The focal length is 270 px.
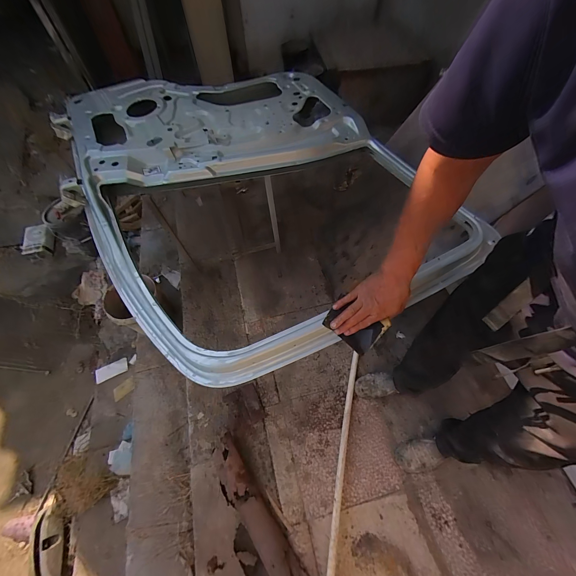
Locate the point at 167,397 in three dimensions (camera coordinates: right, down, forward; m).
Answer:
(-0.589, 0.533, 1.317)

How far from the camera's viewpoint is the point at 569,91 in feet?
0.61

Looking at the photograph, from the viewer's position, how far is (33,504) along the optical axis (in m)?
1.34

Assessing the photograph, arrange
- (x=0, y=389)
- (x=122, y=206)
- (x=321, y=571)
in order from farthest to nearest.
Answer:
1. (x=122, y=206)
2. (x=0, y=389)
3. (x=321, y=571)

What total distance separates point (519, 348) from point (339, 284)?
3.072ft

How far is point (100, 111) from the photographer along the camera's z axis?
1.17 metres

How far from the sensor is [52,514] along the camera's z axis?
1.26m

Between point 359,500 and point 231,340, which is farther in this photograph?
point 231,340

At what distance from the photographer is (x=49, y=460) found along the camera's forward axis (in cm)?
144.3

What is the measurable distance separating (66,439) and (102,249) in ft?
4.25

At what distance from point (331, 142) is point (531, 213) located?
2.171 ft

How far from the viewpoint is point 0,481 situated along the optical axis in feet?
4.71

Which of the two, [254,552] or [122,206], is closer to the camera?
[254,552]

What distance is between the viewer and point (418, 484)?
1.00 meters

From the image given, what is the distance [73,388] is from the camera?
164.6 cm

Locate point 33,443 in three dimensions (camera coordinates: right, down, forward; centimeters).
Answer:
(-140.7, 86.2, 149.3)

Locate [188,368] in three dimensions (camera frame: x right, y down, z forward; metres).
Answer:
(-0.235, 0.191, 0.640)

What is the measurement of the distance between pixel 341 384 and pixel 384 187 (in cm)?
95.4

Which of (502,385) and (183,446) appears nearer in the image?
(502,385)

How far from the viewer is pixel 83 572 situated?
1.11 meters

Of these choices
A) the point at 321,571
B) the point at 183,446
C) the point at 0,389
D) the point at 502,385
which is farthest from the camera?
the point at 0,389

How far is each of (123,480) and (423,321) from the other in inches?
63.05

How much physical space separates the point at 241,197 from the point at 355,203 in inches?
32.02
